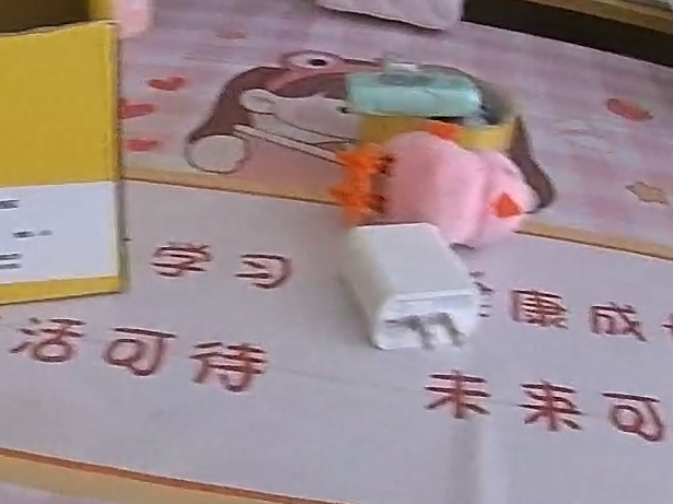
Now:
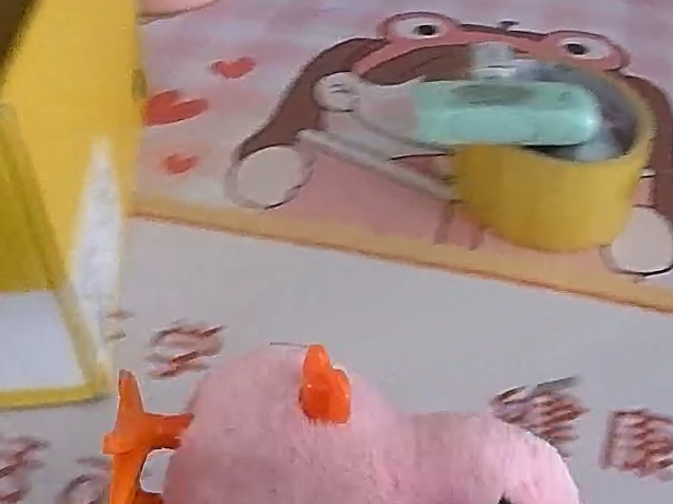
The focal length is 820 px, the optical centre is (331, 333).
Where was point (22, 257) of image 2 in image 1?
[96, 151]
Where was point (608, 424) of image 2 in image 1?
[511, 298]
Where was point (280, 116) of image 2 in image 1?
[216, 115]
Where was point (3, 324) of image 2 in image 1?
[64, 212]
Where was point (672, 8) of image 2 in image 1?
[510, 51]
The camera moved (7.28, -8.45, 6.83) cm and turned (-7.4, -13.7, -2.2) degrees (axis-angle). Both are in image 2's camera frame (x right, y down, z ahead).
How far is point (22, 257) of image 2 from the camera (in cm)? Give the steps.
In image 1: (96, 151)
Lens distortion: too large to triangulate
Depth ≈ 21.6 cm
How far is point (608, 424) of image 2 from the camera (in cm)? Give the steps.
In image 1: (511, 298)
Lens distortion: too large to triangulate
Depth ≈ 25.3 cm
